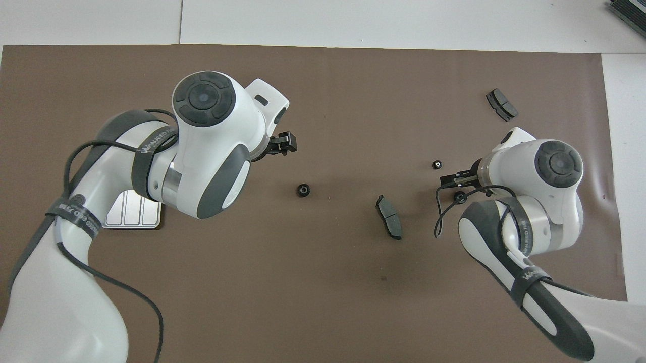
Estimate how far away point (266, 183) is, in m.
0.883
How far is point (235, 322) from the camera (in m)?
0.825
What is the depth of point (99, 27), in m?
0.936
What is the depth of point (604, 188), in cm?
88.6
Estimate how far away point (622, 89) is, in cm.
92.2
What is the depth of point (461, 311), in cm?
84.4
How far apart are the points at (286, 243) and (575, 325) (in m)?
0.596
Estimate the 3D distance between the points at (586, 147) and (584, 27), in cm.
34.2
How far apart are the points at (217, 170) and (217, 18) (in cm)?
69.2
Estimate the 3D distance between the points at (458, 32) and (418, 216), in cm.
51.7
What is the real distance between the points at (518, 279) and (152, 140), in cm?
50.6
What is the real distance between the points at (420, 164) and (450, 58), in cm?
30.4
